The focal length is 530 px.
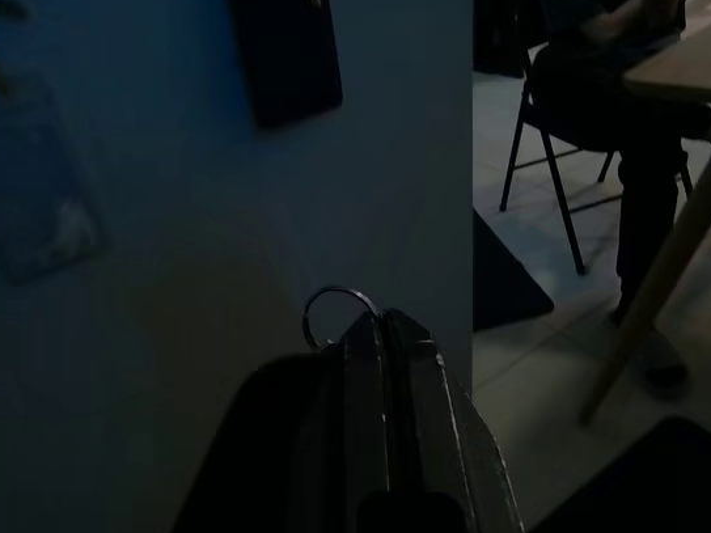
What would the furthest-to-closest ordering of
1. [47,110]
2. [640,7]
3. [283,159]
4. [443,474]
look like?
1. [640,7]
2. [283,159]
3. [47,110]
4. [443,474]

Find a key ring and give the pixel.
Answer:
(338,309)

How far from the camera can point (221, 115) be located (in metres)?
0.307

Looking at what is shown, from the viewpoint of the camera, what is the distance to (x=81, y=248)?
28.7 cm

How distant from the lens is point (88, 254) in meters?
0.291

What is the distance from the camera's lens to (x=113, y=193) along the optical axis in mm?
283

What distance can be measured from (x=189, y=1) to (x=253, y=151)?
0.091m

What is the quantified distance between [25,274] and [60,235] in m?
0.029

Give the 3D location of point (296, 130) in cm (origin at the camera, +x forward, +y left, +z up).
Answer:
(34.2, 3.9, 8.9)

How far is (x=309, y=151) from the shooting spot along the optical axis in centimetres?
35.3

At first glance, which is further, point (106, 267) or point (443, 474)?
point (106, 267)

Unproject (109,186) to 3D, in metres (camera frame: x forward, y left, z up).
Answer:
(0.281, 0.135, 0.044)

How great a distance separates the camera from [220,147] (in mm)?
313

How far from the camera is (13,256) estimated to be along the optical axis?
10.59 inches

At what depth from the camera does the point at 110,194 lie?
11.12 inches

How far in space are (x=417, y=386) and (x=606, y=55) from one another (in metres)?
1.069

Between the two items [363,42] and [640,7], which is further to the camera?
[640,7]
